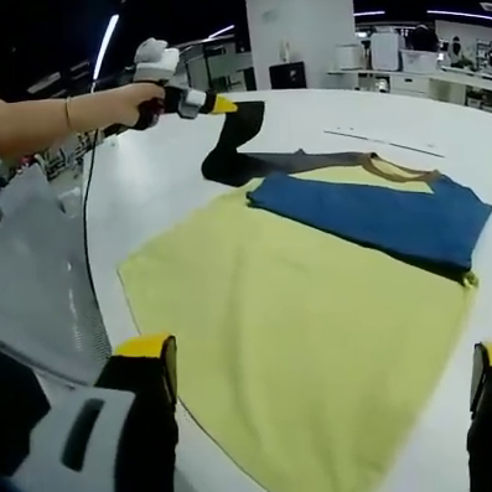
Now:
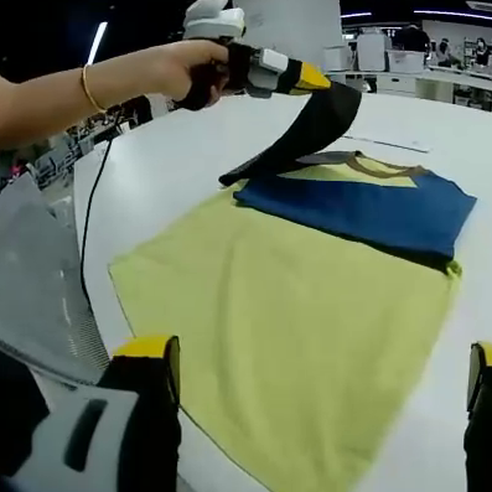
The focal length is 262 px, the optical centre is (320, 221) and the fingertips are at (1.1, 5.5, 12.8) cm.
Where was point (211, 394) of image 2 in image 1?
[220, 400]
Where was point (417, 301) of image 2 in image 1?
[432, 312]
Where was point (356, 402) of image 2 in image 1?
[368, 412]
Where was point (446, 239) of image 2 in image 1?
[463, 249]
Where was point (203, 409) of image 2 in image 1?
[211, 414]
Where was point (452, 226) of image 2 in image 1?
[469, 235]
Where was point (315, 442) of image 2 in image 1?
[326, 452]
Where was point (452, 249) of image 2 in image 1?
[470, 260]
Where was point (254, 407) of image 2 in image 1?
[264, 414]
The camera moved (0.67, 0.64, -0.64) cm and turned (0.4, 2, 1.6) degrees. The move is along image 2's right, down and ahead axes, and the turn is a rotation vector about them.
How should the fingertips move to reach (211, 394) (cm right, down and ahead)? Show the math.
Same point in image 1: (220, 400)
Lens distortion: too large to triangulate
Depth: about 15.1 cm
Right of the camera: about -8.1 cm
Down from the camera: about 12.9 cm
Offset = (right, down, depth) - fingertips = (-8.1, 12.9, 15.1) - (1.1, 5.5, 12.8) = (-9.2, 7.4, 2.3) cm
Between the fingers? no
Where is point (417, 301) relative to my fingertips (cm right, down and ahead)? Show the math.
Same point in image 1: (432, 312)
Lens distortion: too large to triangulate
Depth: about 20.8 cm
Right of the camera: about 8.4 cm
Down from the camera: about 6.9 cm
Offset = (right, down, depth) - fingertips = (8.4, 6.9, 20.8) - (1.1, 5.5, 12.8) = (7.3, 1.4, 8.0) cm
Between the fingers? no
